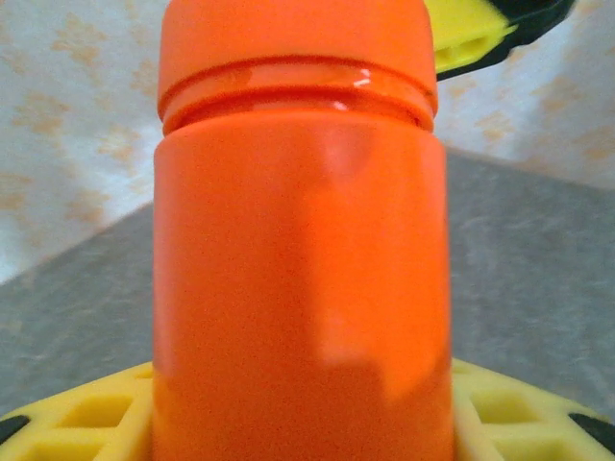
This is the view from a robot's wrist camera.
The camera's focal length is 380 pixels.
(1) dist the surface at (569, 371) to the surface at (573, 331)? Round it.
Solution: 4 centimetres
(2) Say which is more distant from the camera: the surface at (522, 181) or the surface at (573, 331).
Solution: The surface at (522, 181) is further.
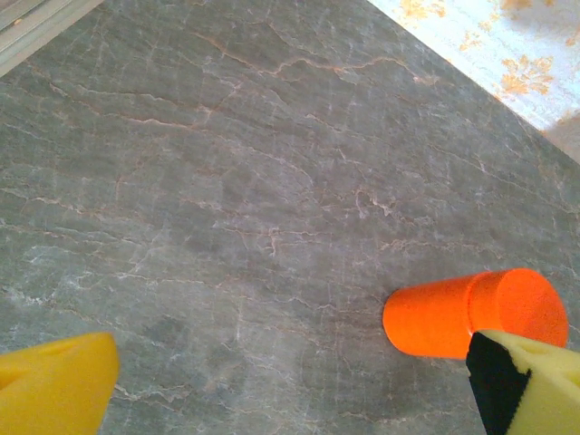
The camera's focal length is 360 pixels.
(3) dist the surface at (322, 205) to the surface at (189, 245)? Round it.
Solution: 11 centimetres
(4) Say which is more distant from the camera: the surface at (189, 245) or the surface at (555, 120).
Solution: The surface at (555, 120) is further.
